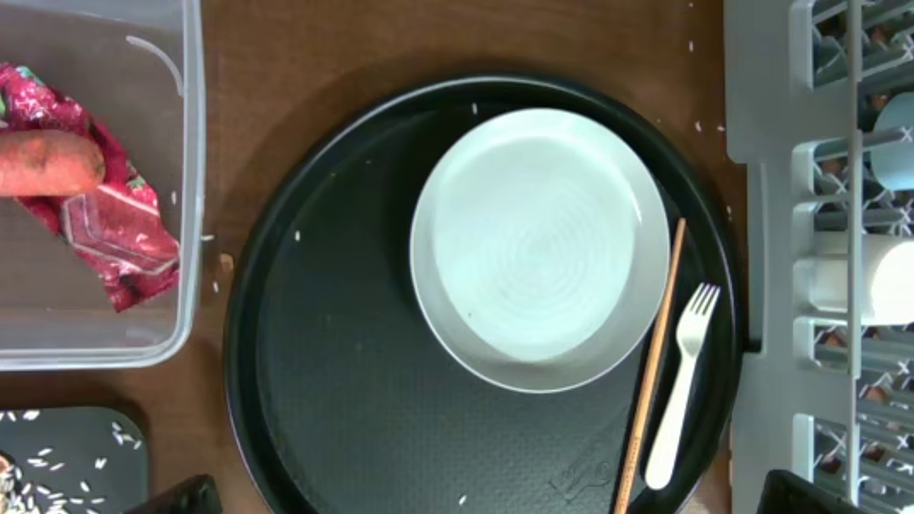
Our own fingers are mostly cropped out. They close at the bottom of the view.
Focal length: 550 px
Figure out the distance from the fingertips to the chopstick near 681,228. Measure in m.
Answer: It's 0.361 meters.
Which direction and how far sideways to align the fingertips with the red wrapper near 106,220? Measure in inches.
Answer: Best guess: 8.2 inches left.
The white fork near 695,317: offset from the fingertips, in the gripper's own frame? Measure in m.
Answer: The fingertips will meet the white fork near 695,317 after a gripper-frame move of 0.153 meters right, 0.120 meters down and 0.305 meters forward.
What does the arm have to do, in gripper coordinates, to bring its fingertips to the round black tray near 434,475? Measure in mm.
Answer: Go 40 millimeters left, 192 millimeters down and 212 millimeters forward.
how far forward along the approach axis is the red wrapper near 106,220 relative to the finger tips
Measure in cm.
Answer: Close to 21.2 centimeters.
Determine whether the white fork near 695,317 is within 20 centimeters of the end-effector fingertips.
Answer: No.
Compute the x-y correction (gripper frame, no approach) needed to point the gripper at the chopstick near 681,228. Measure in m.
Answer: Aligning the claw with the chopstick near 681,228 in the tool frame takes 0.140 meters right and 0.057 meters down.
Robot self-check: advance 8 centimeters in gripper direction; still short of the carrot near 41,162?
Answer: Yes.
